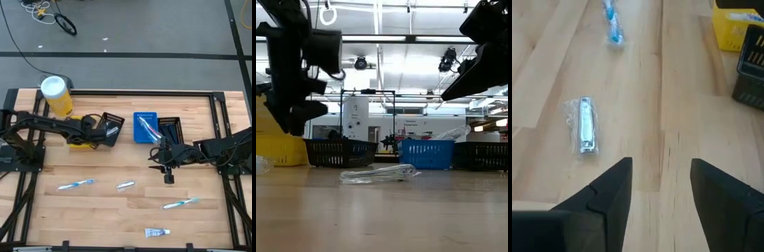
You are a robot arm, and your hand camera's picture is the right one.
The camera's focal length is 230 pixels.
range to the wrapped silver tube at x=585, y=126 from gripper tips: 156 millimeters
